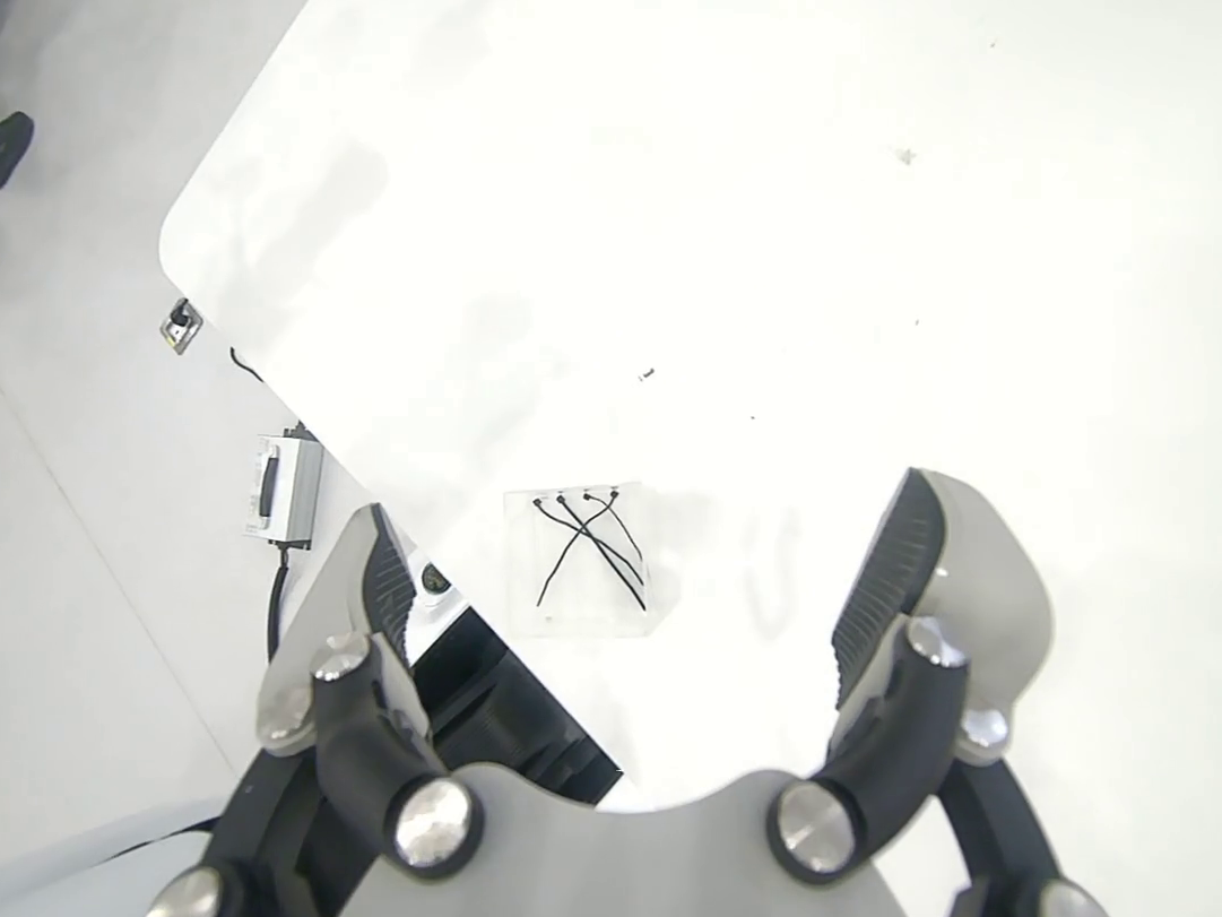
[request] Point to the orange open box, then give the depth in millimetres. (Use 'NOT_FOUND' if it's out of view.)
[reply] NOT_FOUND
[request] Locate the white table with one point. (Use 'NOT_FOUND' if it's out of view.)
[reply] (771, 192)
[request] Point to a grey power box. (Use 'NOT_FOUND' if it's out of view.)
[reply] (280, 485)
